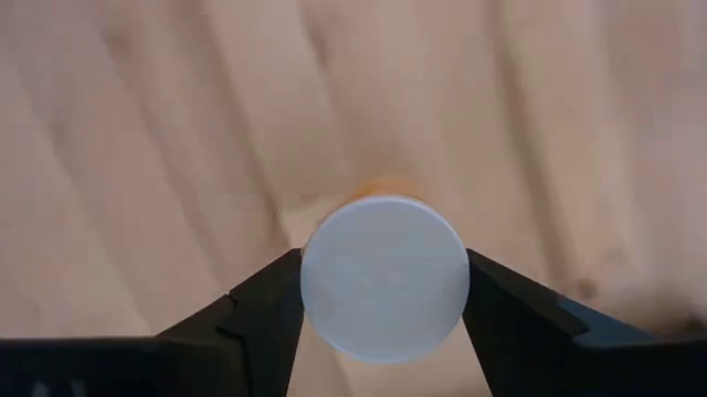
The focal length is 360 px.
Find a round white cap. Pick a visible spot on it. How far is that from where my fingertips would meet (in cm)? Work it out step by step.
Where the fingertips would meet: pixel (386, 262), depth: about 10.9 cm
Round white cap: pixel (383, 258), depth: about 8.8 cm
Ahead = object depth - fingertip depth = 8.8 - 10.9 = -2.1 cm
Right of the fingertips: about -0.3 cm
Down from the fingertips: about -0.4 cm
Total distance = sqrt(ahead^2 + right^2 + down^2) = sqrt((-2.1)^2 + (-0.3)^2 + (-0.4)^2) = 2.2 cm
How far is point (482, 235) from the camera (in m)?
0.19
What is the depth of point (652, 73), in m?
0.18
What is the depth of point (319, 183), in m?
0.18
